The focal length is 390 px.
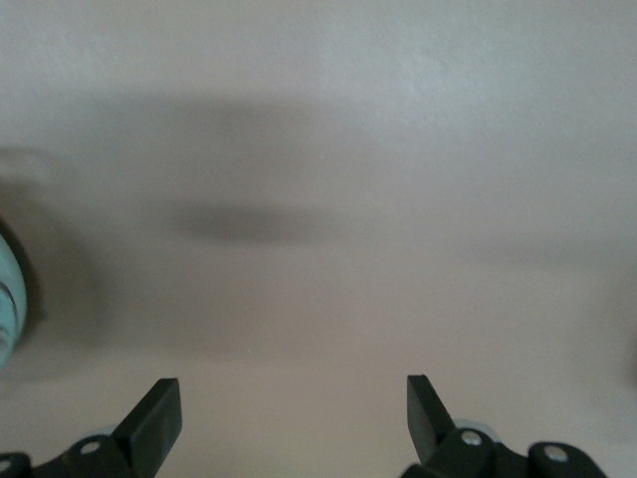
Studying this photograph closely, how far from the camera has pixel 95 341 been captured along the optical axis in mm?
457

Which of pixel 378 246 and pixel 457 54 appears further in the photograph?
pixel 378 246

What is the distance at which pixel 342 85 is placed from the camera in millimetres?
350

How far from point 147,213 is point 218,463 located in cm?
35.7

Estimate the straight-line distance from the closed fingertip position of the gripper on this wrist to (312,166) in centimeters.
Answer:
25.1

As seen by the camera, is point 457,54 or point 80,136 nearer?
point 457,54

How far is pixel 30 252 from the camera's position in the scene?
418 millimetres

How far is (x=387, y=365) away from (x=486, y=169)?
247 mm

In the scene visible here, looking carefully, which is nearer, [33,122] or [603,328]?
[33,122]

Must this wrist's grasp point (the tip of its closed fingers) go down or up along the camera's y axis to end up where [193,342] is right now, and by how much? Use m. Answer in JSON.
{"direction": "down", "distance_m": 0.060}

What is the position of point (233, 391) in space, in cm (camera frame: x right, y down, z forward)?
(-10.9, 18.8, 47.7)

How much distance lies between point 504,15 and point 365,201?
200 millimetres

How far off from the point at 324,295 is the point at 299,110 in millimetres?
196

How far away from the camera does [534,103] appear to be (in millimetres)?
350

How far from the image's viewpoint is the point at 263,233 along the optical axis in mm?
403

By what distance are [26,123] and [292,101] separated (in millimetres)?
260

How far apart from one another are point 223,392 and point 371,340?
19.8 centimetres

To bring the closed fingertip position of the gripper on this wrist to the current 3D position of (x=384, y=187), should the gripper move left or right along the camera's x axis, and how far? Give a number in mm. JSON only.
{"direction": "right", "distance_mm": 74}

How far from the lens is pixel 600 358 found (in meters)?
0.45

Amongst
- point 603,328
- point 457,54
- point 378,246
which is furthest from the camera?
point 603,328

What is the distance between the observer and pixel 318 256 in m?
0.41

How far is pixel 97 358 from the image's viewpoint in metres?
0.47

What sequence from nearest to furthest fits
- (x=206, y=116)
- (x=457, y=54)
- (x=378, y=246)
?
(x=457, y=54) < (x=206, y=116) < (x=378, y=246)

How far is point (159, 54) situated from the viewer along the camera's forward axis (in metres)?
0.34

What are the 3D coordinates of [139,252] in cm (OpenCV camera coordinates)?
(-19.6, 1.3, 41.5)

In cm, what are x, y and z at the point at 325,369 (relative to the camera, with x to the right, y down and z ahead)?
(0.6, 15.5, 46.2)

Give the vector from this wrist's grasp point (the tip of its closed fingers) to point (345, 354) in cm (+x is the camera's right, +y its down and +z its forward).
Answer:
(4.0, 7.4, 28.9)
